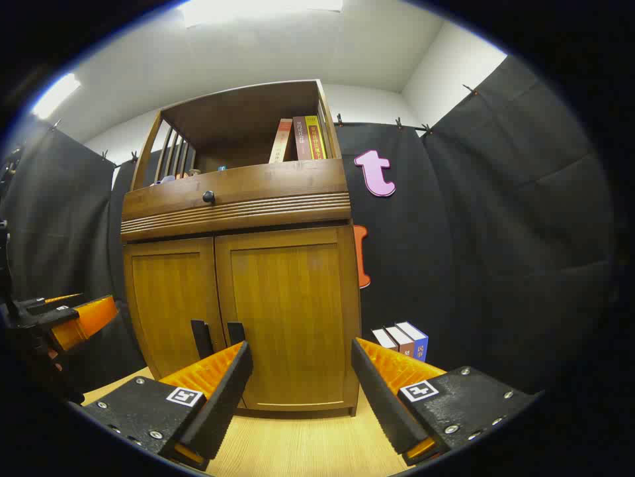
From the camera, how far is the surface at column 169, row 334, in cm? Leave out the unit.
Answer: 36.6
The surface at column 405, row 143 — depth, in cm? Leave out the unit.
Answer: 106.1
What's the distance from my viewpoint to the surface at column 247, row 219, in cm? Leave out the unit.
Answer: 40.9
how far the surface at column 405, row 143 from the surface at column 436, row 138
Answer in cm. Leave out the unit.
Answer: 25.0
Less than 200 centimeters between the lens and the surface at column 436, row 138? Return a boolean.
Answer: true
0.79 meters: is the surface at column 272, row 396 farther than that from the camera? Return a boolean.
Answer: false
